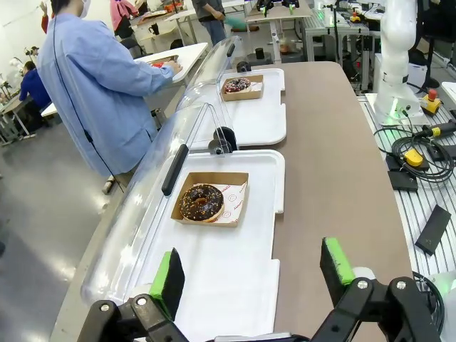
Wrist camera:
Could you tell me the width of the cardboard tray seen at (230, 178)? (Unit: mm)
Close to 149 millimeters.
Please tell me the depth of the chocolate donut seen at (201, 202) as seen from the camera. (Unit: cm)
Roughly 54.2 centimeters from the viewpoint.
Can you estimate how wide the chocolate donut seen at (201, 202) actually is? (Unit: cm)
I'd say 9.4 centimeters.
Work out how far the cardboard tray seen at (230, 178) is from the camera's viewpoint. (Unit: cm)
About 58.4 centimeters from the camera.
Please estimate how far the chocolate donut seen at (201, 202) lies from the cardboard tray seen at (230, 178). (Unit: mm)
It comes to 90 millimeters.
